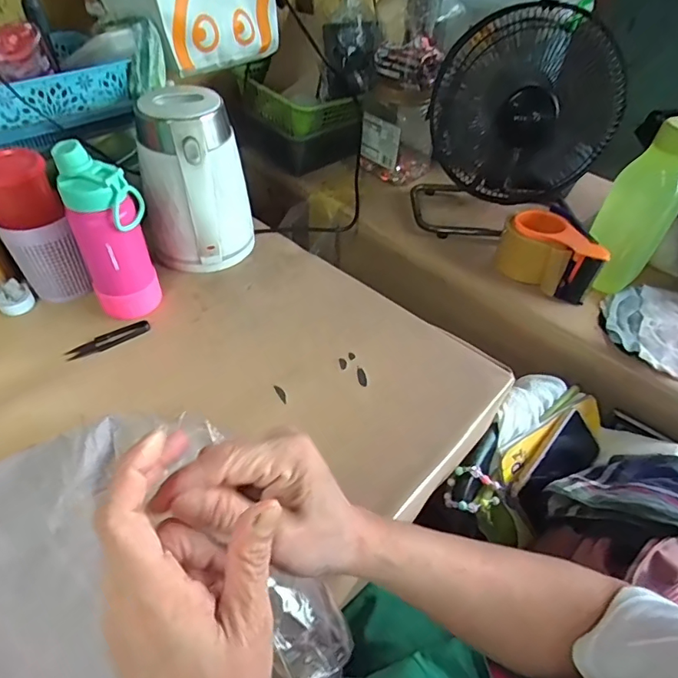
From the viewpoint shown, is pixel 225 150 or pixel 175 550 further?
pixel 225 150

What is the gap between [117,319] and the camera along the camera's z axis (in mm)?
621

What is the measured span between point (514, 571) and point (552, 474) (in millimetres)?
335

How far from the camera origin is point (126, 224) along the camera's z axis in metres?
0.55

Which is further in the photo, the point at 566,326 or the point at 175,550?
the point at 566,326

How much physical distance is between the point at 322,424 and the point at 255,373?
0.10m

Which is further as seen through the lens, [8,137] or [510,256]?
[510,256]

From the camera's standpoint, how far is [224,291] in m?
0.68

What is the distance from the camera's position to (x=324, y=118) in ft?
2.96

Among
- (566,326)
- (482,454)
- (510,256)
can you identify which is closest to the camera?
(482,454)

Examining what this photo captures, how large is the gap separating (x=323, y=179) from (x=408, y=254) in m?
0.29

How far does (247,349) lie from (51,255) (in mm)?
273

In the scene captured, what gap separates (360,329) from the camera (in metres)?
0.63

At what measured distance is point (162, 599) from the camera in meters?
0.20

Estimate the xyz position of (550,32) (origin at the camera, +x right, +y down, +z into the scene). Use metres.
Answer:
(0.298, -0.431, 0.678)

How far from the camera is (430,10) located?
2.621ft

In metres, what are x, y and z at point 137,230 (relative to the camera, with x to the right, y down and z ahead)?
(-0.245, -0.132, 0.587)

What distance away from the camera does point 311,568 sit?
0.26 metres

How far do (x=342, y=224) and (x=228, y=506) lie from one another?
73.1cm

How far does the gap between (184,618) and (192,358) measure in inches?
16.53

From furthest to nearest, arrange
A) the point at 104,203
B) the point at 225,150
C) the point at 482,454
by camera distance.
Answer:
1. the point at 225,150
2. the point at 482,454
3. the point at 104,203

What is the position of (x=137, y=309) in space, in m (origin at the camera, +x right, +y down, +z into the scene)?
(-0.262, -0.039, 0.625)

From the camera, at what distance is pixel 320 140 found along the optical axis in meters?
0.92
